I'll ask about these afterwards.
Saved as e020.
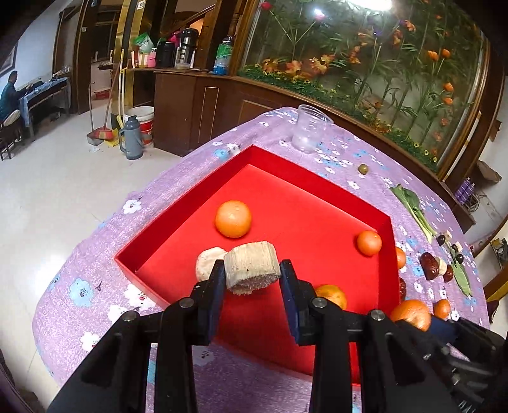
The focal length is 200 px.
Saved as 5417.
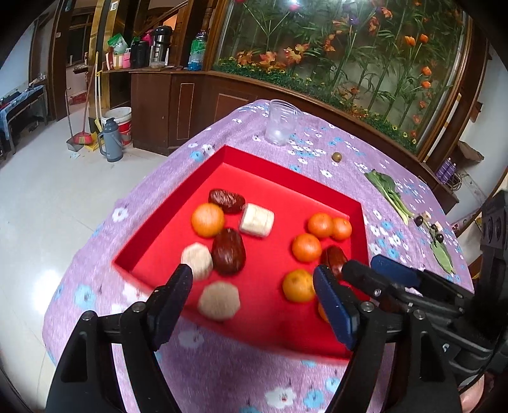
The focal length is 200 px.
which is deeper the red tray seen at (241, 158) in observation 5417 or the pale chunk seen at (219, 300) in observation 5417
the red tray

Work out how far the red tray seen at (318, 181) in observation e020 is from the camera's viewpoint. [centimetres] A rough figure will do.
26 cm

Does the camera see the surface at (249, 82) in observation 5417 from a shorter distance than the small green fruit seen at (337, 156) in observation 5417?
nope

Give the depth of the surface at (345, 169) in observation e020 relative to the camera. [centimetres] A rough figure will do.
38 cm

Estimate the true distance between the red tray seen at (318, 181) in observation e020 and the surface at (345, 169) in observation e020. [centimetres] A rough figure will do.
17 cm

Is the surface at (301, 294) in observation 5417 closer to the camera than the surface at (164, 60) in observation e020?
yep

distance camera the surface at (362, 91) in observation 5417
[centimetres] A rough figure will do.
102 cm

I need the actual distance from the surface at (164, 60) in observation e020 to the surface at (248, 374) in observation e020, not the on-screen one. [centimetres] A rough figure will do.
171 cm

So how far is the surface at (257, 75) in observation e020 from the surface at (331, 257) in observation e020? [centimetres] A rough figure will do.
138 cm

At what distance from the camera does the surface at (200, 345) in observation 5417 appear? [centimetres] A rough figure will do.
13 cm

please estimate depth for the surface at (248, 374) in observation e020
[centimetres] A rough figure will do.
10 cm

